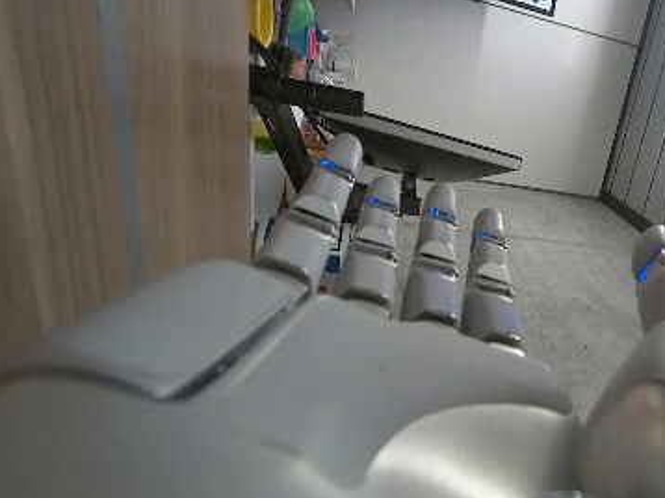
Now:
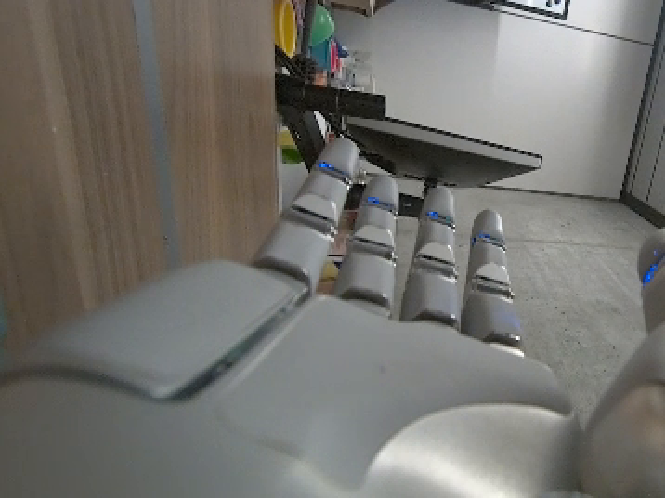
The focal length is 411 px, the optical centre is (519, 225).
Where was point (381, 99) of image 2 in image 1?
[360, 95]
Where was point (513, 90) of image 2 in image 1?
[497, 83]
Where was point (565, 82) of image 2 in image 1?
[550, 79]
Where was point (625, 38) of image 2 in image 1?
[610, 37]
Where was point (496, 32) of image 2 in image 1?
[482, 25]
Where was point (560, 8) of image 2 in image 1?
[547, 4]
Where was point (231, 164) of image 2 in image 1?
[200, 160]
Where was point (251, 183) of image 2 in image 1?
[221, 178]
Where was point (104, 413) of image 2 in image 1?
on the gripper
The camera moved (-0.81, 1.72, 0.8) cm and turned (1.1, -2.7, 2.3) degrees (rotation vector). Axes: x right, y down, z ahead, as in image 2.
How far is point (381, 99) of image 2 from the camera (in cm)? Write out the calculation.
Match in image 1: (360, 95)
Lens distortion: small, but non-square pixels can throw off triangulation
Depth by eye ≈ 60.3 cm
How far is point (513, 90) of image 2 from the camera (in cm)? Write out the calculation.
Match in image 1: (497, 83)
Lens distortion: small, but non-square pixels can throw off triangulation
Depth by eye ≈ 227.3 cm
